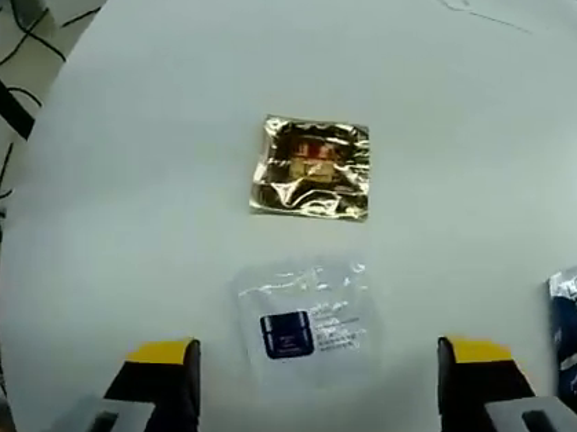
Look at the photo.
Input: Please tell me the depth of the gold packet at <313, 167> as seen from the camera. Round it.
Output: The gold packet at <313, 167> has a depth from the camera of 16 cm.
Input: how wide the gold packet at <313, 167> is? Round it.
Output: The gold packet at <313, 167> measures 6 cm across.
